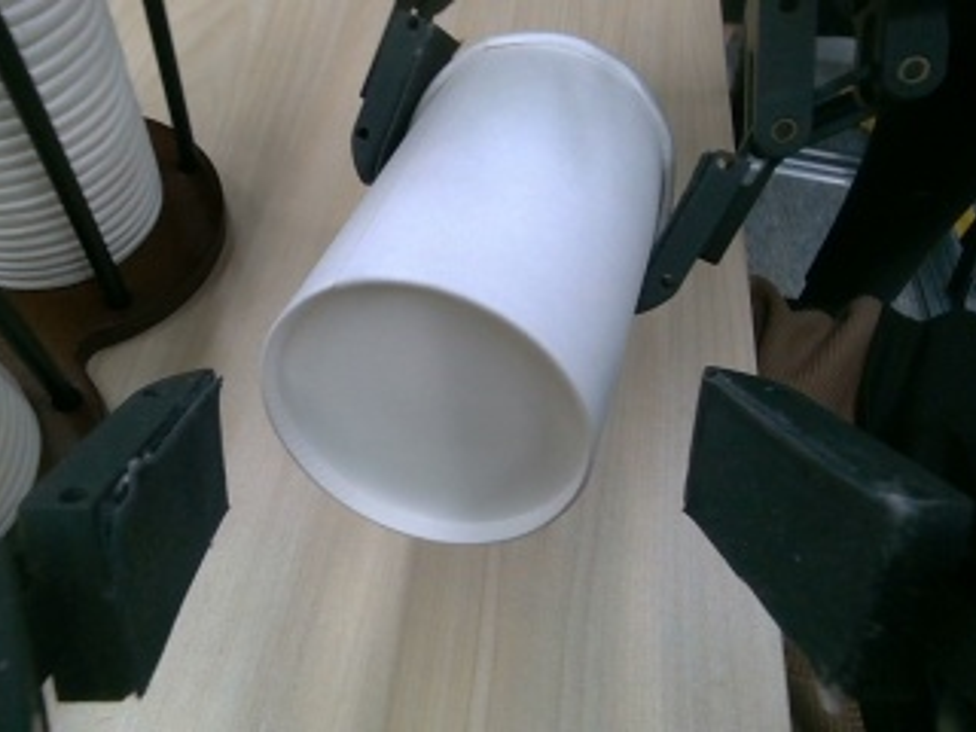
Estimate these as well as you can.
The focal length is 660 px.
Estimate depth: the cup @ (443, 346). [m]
about 0.095m
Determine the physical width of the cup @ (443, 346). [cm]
about 4.9cm
